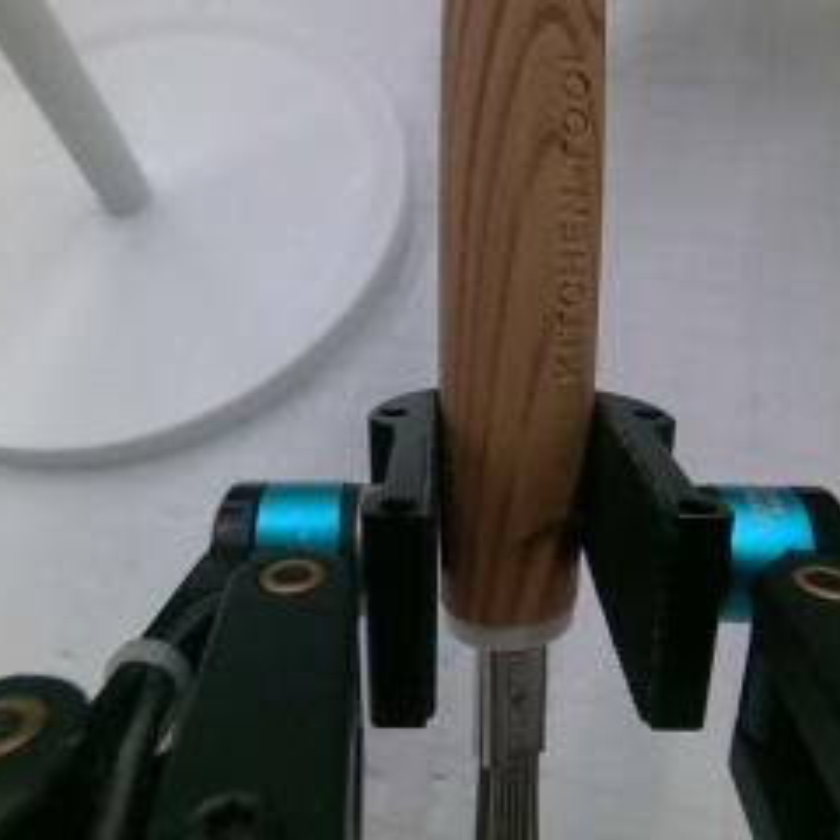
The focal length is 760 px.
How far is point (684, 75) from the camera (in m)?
0.299
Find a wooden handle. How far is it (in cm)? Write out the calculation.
Location: (519, 43)
Edges: (442, 313), (596, 313)
Size in pixels = 596 - 442 = 154 px
Actual size ~ 1.9 cm
Distance = focal length * actual size / size in pixels = 760 * 1.9 / 154 = 9.4 cm
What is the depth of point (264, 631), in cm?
6.1
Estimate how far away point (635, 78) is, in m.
0.300
